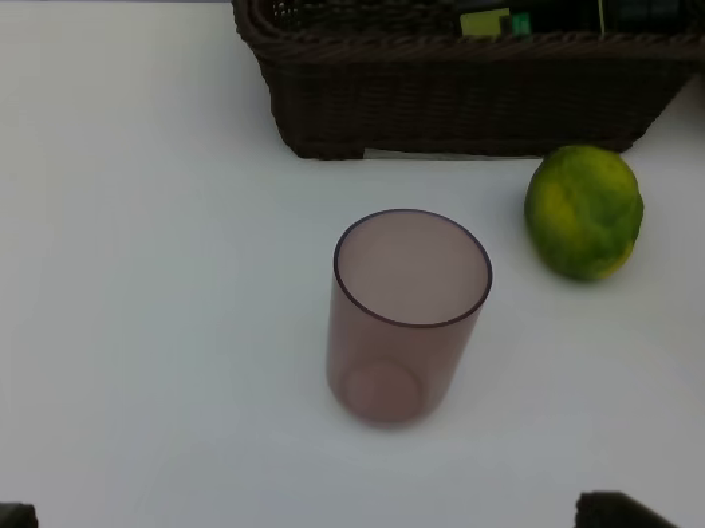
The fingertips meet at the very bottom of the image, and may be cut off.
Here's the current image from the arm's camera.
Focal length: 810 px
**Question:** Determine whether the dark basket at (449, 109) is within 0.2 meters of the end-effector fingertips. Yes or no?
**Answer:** No

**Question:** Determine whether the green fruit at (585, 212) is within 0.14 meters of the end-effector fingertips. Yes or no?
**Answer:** No

